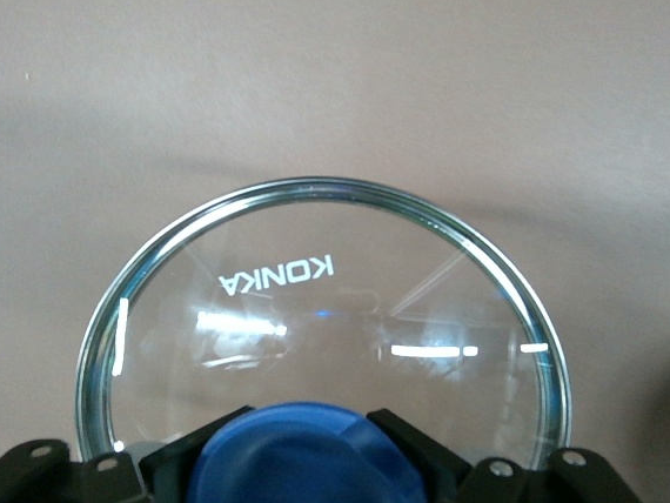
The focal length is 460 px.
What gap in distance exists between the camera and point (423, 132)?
0.939 ft

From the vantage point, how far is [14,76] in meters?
0.308

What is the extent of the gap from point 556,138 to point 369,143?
0.380ft

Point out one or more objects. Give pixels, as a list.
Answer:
- glass lid (320, 309)

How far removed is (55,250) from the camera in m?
0.330

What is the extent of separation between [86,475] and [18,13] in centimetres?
32.1

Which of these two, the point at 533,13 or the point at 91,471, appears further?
the point at 533,13

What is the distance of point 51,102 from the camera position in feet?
1.014

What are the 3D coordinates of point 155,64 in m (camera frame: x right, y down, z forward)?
(-0.115, -0.121, 0.296)

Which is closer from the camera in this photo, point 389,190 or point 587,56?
point 389,190

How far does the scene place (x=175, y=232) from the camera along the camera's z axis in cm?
16.8

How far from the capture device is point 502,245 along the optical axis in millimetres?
294

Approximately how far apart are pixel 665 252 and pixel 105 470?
32.3cm

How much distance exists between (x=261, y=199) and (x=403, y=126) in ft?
0.498

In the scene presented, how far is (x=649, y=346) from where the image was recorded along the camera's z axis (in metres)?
0.297

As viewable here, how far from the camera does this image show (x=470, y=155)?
11.25 inches

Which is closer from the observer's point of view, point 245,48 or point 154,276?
point 154,276

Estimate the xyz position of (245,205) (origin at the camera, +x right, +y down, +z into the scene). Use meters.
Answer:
(-0.033, -0.017, 0.167)
